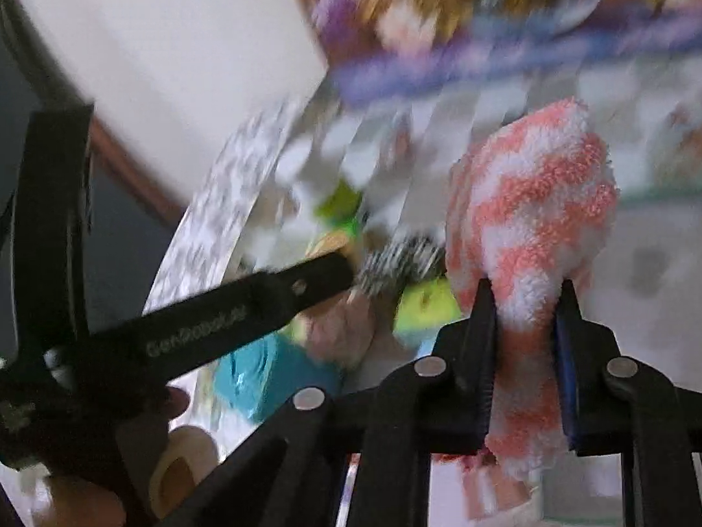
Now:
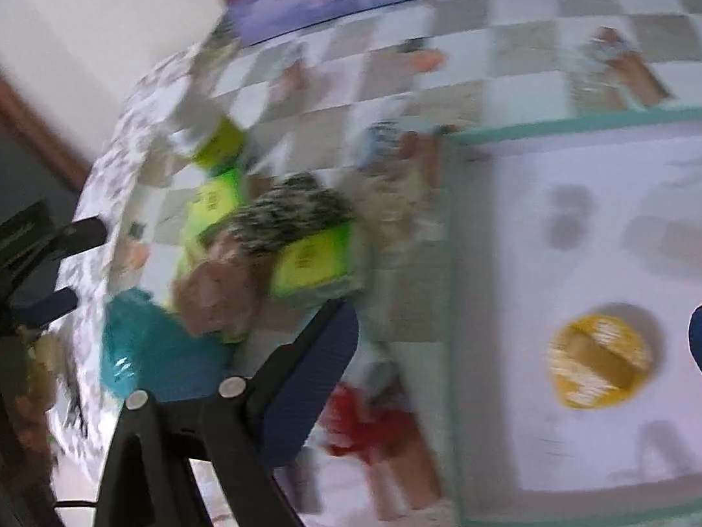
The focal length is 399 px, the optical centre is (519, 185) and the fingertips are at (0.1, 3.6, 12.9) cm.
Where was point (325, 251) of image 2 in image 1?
[441, 297]
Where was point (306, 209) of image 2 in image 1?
[425, 261]
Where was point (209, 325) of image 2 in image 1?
[330, 354]
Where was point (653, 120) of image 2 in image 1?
out of view
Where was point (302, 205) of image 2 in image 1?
[420, 257]
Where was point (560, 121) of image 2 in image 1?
[641, 190]
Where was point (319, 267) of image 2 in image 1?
[434, 311]
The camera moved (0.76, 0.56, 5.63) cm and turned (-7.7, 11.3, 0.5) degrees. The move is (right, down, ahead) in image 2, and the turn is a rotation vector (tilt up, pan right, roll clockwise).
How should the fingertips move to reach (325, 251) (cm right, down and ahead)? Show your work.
In image 1: (441, 297)
Lens distortion: too large to triangulate
Depth by eye ≈ 22.8 cm
Right of the camera ≈ -12.2 cm
Down from the camera ≈ 4.1 cm
Offset = (right, down, depth) − fingertips = (-12.2, 4.1, 22.8) − (0.1, 3.6, 12.9) = (-12.3, 0.5, 9.9) cm
Between the fingers? no
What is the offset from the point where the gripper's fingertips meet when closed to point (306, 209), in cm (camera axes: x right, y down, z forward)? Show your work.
In image 1: (425, 261)
Lens distortion: too large to triangulate
Depth by eye ≈ 22.9 cm
Right of the camera ≈ -13.6 cm
Down from the camera ≈ 1.5 cm
Offset = (right, down, depth) − fingertips = (-13.6, 1.5, 22.9) − (0.1, 3.6, 12.9) = (-13.7, -2.1, 10.0) cm
Between the fingers? no
